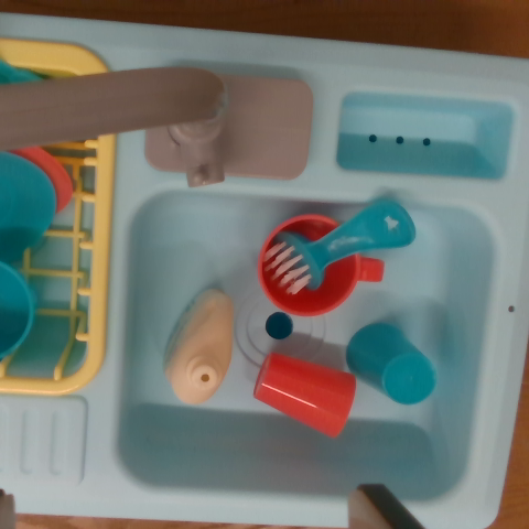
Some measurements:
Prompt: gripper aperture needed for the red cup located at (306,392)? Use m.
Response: 0.036 meters

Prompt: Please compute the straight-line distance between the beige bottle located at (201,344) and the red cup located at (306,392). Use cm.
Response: 9.0 centimeters

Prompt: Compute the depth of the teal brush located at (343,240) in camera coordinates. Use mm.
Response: 376 millimeters

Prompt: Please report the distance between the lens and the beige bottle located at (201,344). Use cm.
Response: 35.1 centimeters

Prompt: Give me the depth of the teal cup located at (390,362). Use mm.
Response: 382 millimeters

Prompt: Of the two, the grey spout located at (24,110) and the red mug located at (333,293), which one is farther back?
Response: the red mug

